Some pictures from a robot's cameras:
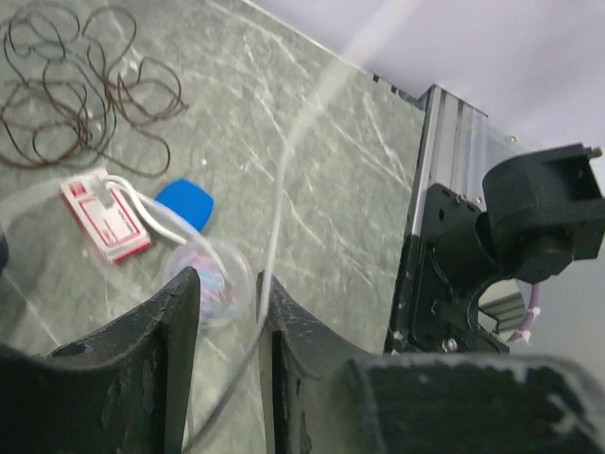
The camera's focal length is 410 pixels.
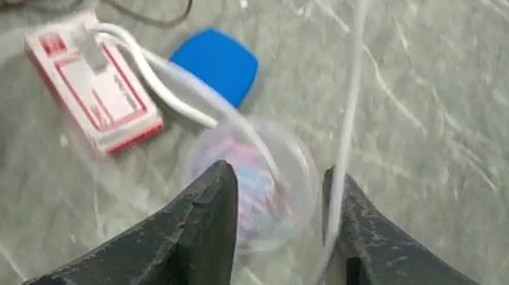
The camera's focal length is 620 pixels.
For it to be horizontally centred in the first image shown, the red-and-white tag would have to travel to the right.
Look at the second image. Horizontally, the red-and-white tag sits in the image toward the left.
